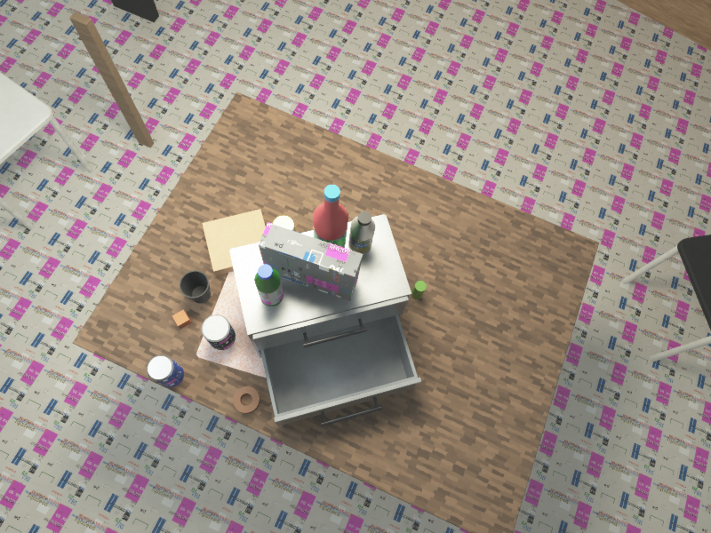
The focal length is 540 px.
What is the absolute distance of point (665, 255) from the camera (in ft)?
7.456

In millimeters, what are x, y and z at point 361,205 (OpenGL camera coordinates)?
(18, 190, -1676)

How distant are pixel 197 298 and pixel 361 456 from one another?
609 mm

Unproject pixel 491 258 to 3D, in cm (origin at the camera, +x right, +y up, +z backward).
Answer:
(41.8, 2.6, -164.2)

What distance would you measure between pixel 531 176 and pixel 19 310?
251.7 centimetres

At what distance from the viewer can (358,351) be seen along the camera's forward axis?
150.4 cm

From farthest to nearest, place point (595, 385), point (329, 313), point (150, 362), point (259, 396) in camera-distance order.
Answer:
point (595, 385) → point (259, 396) → point (150, 362) → point (329, 313)

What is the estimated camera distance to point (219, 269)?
1.530 metres

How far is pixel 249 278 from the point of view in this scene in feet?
4.198

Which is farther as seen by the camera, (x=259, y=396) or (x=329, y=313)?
(x=259, y=396)

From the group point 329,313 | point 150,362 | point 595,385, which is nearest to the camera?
point 329,313

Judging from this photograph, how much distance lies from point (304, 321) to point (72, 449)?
151.3 cm

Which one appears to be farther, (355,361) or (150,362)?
(355,361)

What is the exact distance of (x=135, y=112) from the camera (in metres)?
2.440

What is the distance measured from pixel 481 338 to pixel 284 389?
57.8 centimetres

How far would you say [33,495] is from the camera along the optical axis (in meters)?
2.111

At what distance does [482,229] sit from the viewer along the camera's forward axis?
5.492ft

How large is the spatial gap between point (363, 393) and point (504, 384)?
17.06 inches

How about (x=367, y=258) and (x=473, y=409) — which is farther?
(x=473, y=409)

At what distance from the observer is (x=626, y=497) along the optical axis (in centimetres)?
225.2

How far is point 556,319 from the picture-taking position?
1586mm

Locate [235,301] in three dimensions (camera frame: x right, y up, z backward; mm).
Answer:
(-346, -101, -1540)

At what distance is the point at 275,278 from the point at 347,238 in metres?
0.264
